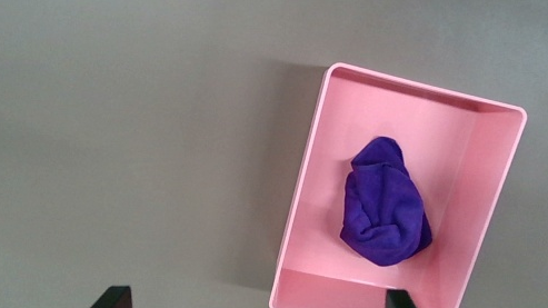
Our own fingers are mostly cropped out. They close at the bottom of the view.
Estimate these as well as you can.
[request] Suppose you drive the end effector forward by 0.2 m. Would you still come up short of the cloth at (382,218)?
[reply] Yes
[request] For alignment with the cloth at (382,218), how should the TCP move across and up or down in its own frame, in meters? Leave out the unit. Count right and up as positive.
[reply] [+0.136, -0.090]
